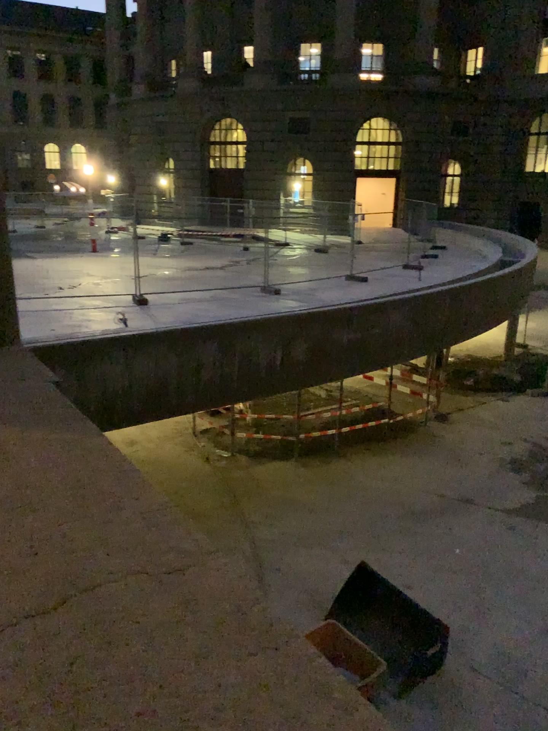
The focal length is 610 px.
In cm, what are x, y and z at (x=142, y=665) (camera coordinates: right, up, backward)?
(-13, -32, -62)

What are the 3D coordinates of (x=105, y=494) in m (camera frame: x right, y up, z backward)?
(-0.27, -0.22, -0.96)

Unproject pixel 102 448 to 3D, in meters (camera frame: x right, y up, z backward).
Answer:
(-0.32, -0.17, -1.14)

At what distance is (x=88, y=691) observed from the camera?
60 cm

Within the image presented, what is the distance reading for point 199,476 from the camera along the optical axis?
43.9 inches

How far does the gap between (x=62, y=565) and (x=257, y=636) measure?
0.28 meters

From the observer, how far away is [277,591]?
2.52 feet

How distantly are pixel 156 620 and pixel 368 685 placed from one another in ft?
0.79

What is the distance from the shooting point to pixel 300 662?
2.11ft

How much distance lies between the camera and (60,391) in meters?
1.46

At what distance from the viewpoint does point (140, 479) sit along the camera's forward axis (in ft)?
3.39

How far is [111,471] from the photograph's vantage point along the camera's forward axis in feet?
3.44

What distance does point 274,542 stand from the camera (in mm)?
910

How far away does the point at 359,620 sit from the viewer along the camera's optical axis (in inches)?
27.7
